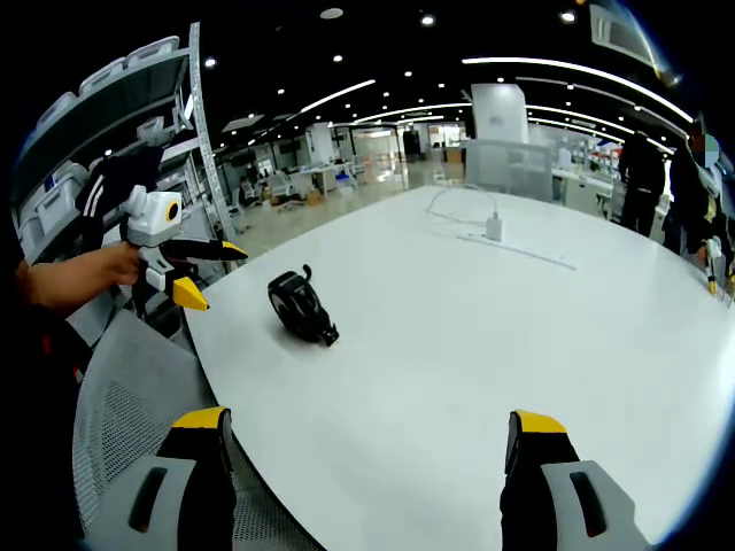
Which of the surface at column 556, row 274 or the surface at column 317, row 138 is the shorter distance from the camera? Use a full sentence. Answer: Measured from the camera, the closer of the surface at column 556, row 274 and the surface at column 317, row 138 is the surface at column 556, row 274.
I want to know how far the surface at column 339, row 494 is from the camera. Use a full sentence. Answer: The surface at column 339, row 494 sits 15.5 cm from the camera.
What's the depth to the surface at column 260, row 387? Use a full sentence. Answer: Along the camera's viewing axis, the surface at column 260, row 387 is 26.7 cm out.
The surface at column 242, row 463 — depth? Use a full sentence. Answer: From where the picture was taken, the surface at column 242, row 463 is about 18.9 cm away.
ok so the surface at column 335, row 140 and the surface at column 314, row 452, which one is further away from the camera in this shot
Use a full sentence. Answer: Between the surface at column 335, row 140 and the surface at column 314, row 452, the more distant from the lens is the surface at column 335, row 140.
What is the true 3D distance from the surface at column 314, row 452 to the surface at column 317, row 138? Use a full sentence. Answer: The distance from the surface at column 314, row 452 to the surface at column 317, row 138 is 605.2 cm.
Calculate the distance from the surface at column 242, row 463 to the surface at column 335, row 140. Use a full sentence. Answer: The vector from the surface at column 242, row 463 to the surface at column 335, row 140 has a length of 605.4 cm.
